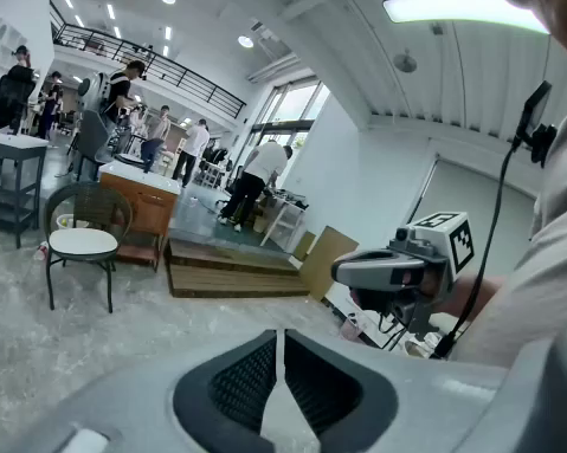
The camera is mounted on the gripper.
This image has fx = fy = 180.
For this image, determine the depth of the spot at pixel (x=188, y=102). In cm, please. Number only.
520
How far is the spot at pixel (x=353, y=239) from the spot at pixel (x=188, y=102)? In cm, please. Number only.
680
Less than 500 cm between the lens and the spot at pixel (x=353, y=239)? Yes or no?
Yes
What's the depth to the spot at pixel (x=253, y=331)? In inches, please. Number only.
53
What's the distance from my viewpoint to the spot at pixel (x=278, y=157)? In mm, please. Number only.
2570
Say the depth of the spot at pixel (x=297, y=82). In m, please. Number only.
4.61
